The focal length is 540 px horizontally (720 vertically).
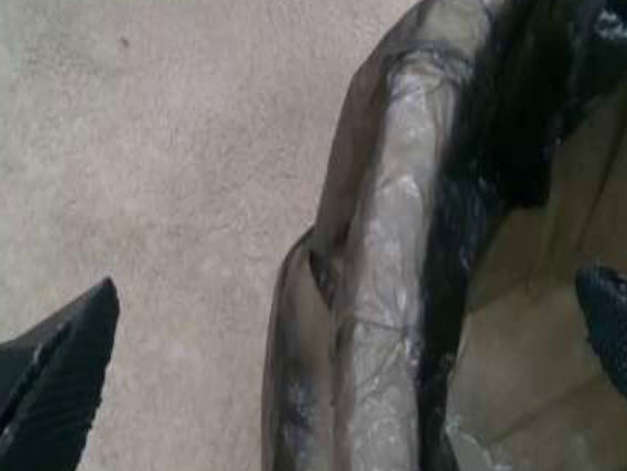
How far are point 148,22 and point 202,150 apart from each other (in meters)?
0.093

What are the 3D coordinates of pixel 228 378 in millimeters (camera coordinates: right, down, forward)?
(-53, 68, 335)

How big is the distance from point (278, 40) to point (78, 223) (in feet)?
0.605

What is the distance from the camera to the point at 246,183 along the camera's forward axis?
38.3cm

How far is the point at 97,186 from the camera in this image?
36.2 cm

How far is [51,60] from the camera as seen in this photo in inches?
15.25

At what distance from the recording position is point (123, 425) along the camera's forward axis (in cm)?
31.3

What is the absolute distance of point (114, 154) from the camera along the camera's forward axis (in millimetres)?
372

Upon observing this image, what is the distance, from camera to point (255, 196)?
15.02 inches

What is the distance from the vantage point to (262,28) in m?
0.430

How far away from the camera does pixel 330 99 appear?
1.386 feet

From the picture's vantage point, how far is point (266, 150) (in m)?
0.396

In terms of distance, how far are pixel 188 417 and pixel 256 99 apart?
18.3 centimetres

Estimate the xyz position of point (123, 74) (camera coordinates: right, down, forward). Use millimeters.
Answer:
(-138, -88, 394)

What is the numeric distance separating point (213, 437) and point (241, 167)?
0.144 metres

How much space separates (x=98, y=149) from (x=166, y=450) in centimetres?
16.3

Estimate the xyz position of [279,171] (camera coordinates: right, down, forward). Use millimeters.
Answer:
(-25, -34, 391)
